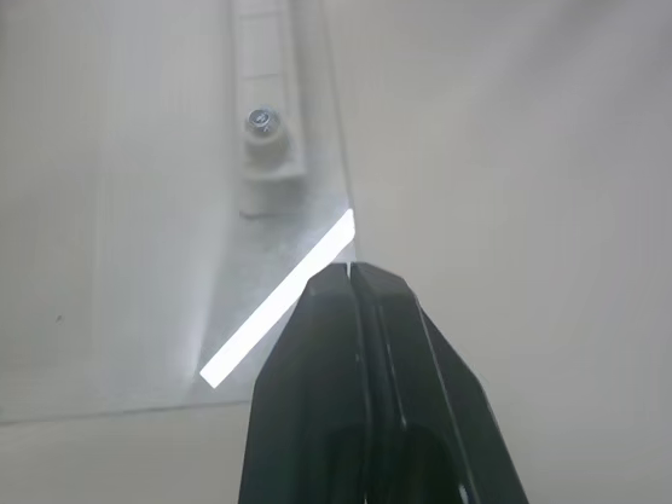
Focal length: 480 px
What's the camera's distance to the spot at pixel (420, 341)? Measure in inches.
2.6 inches.
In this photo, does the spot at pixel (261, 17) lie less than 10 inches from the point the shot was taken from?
Yep.
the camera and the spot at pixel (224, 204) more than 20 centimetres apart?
Nope.
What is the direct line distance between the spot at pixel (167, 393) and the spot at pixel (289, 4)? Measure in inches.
4.5 inches.
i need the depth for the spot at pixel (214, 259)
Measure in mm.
117 millimetres.
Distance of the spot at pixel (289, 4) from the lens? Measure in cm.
14.1 centimetres.
